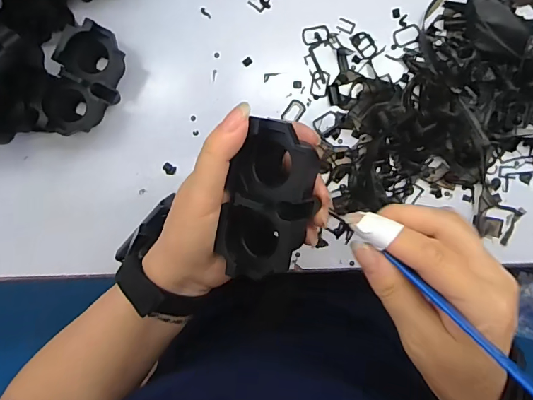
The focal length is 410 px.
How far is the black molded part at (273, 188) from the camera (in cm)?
26.4
